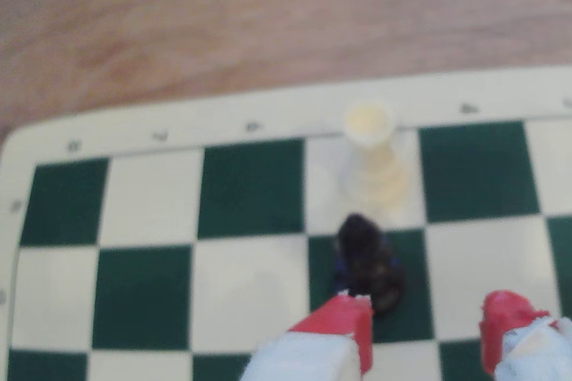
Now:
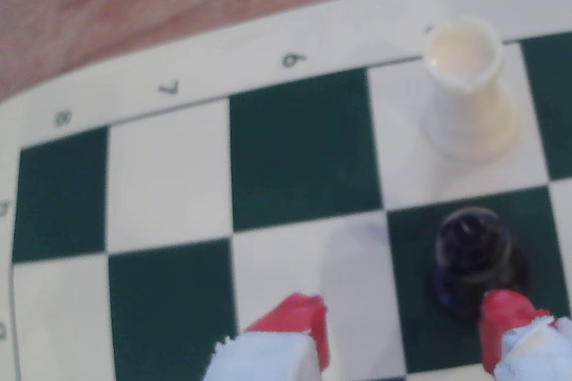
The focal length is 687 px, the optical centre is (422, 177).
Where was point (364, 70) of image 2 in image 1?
[304, 139]
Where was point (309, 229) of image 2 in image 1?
[251, 243]
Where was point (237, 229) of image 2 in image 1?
[199, 238]
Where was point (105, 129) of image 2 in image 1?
[107, 159]
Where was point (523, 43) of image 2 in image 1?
[420, 131]
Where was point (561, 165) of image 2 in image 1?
[437, 214]
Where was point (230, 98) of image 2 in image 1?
[205, 148]
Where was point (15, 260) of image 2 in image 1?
[22, 245]
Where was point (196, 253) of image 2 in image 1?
[166, 253]
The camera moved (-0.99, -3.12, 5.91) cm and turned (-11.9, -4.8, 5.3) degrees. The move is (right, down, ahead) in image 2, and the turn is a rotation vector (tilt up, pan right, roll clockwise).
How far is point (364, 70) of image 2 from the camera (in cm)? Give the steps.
Match in image 1: (304, 139)
Lens distortion: small
Corrected for the turn = (304, 139) rotated by (11.9, 4.8, -5.3) degrees = (350, 2)
Parallax in y = 2 - 70 = -68 px
Pixels from centre = 2 - 177 = -175 px
Depth = (focal length × move down - pixels from centre × move ahead) / parallax = (687 × (-3.12) - (-175) × 5.91) / (-68) = (-2143.44 - (-1034.25)) / (-68) = -1109.19 / (-68) = 16.3 cm
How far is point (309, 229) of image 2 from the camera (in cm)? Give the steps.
Match in image 1: (251, 243)
Lens distortion: small
Corrected for the turn = (251, 243) rotated by (11.9, 4.8, -5.3) degrees = (311, 113)
Parallax in y = 113 - 229 = -116 px
Pixels from centre = 113 - 177 = -64 px
Depth = (focal length × move down - pixels from centre × move ahead) / parallax = (687 × (-3.12) - (-64) × 5.91) / (-116) = (-2143.44 - (-378.24)) / (-116) = -1765.2 / (-116) = 15.2 cm
